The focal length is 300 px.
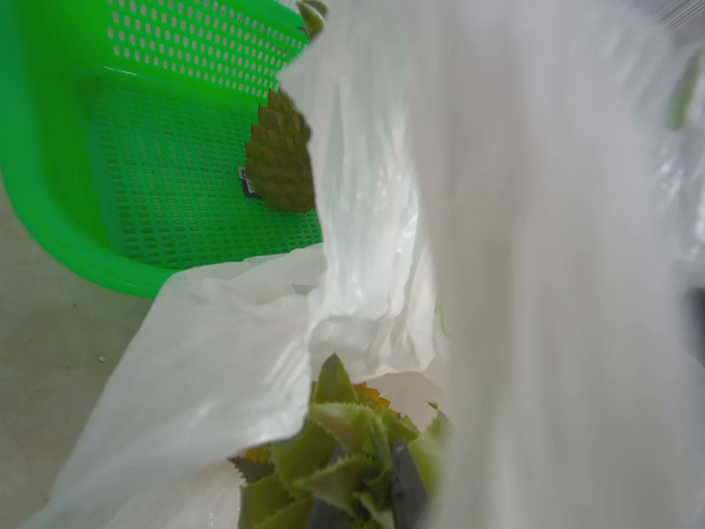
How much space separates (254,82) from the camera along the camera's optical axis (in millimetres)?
337

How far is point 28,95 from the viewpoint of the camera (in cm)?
15.8

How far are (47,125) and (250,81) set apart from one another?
0.20 meters

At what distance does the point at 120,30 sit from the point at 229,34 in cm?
8.5

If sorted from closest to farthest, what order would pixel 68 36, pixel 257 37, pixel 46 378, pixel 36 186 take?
pixel 36 186
pixel 46 378
pixel 68 36
pixel 257 37

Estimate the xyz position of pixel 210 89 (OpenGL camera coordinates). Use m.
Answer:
(-0.148, 0.171, -0.324)

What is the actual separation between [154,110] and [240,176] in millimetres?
87

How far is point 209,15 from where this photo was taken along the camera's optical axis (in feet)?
0.91

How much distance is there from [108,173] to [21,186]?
123mm

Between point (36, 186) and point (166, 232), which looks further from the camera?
point (166, 232)

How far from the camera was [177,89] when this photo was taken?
30.9 centimetres

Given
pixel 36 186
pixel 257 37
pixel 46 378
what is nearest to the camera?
pixel 36 186

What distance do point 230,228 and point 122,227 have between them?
0.269 ft

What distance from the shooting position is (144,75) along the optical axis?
290mm

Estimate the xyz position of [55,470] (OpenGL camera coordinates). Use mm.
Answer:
(-176, -114, -175)

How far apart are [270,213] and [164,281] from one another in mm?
178

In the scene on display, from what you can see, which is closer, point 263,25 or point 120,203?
point 120,203

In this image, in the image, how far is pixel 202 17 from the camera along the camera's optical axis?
27.7cm

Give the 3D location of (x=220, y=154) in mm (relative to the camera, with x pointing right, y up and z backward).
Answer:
(-135, 105, -314)

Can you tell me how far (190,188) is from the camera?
28.4cm

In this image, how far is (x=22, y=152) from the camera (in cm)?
14.5

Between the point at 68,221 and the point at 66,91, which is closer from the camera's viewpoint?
the point at 68,221

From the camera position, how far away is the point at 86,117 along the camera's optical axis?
0.25m
